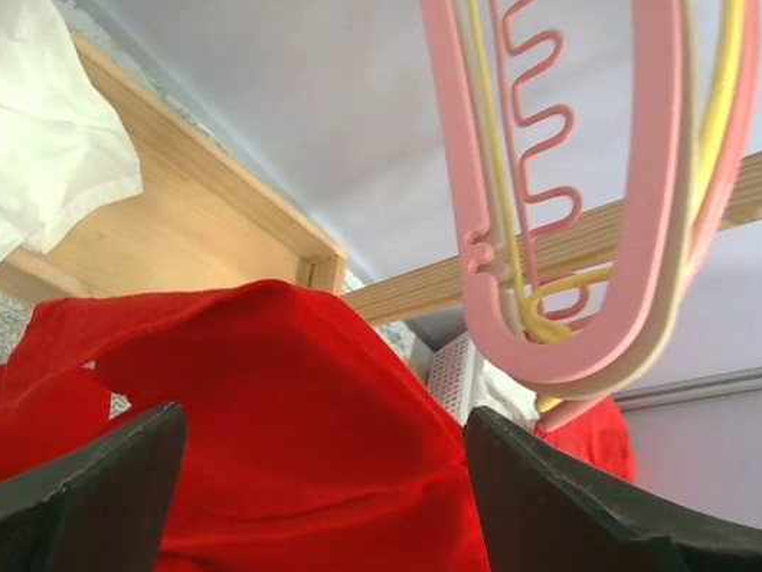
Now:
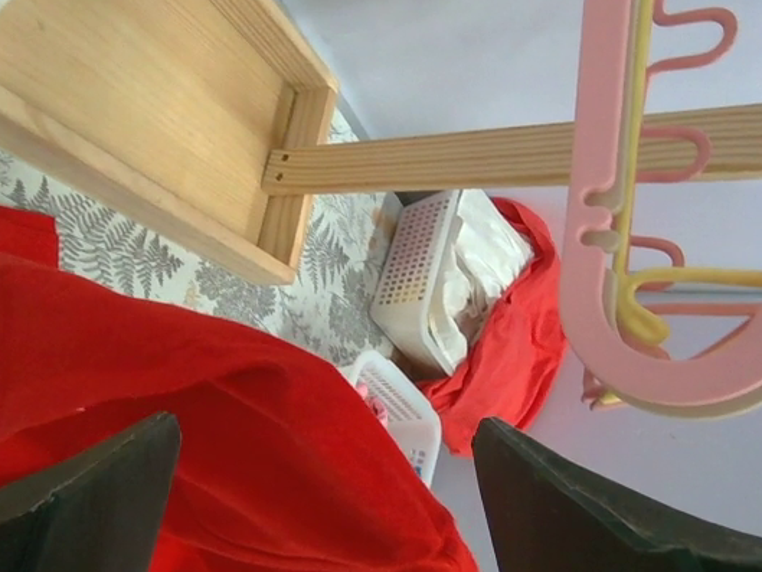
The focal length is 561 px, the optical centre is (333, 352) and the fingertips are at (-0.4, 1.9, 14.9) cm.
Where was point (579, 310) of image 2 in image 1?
[485, 325]
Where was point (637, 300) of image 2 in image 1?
[543, 315]
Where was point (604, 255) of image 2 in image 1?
[492, 278]
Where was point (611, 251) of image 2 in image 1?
[501, 277]
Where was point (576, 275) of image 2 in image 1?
[475, 297]
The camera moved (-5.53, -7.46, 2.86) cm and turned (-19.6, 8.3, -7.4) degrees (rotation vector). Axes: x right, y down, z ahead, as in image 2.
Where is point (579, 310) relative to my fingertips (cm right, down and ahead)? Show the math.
In image 1: (485, 325)
Lens distortion: small
Corrected for the turn = (485, 325) rotated by (19.6, -8.3, 7.4) degrees = (423, 142)
Parallax in y = 142 − 310 = -168 px
Pixels from centre = 142 − 352 = -210 px
Depth = (focal length × move down − pixels from centre × move ahead) / parallax = (561 × (-7.46) − (-210) × 2.86) / (-168) = (-4185.06 − (-600.6)) / (-168) = -3584.46 / (-168) = 21.3 cm
Right of the camera = (x − centre x) × depth / focal length = (579 − 333) × 21.3 / 561 = 9.3 cm
Down from the camera = (y − centre y) × depth / focal length = (310 − 352) × 21.3 / 561 = -1.6 cm
Offset = (right, down, depth) − fingertips = (9.3, -1.6, 21.3) − (-0.4, 1.9, 14.9) = (9.7, -3.5, 6.4) cm
Would the fingertips close on that exact spot? no
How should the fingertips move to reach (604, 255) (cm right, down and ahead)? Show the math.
In image 1: (492, 278)
Lens distortion: small
Corrected for the turn = (492, 278) rotated by (19.6, -8.3, 7.4) degrees = (440, 90)
Parallax in y = 90 − 255 = -165 px
Pixels from centre = 90 − 352 = -262 px
Depth = (focal length × move down − pixels from centre × move ahead) / parallax = (561 × (-7.46) − (-262) × 2.86) / (-165) = (-4185.06 − (-749.32)) / (-165) = -3435.74 / (-165) = 20.8 cm
Right of the camera = (x − centre x) × depth / focal length = (604 − 333) × 20.8 / 561 = 10.0 cm
Down from the camera = (y − centre y) × depth / focal length = (255 − 352) × 20.8 / 561 = -3.6 cm
Offset = (right, down, depth) − fingertips = (10.0, -3.6, 20.8) − (-0.4, 1.9, 14.9) = (10.4, -5.5, 5.9) cm
Would the fingertips close on that exact spot? no
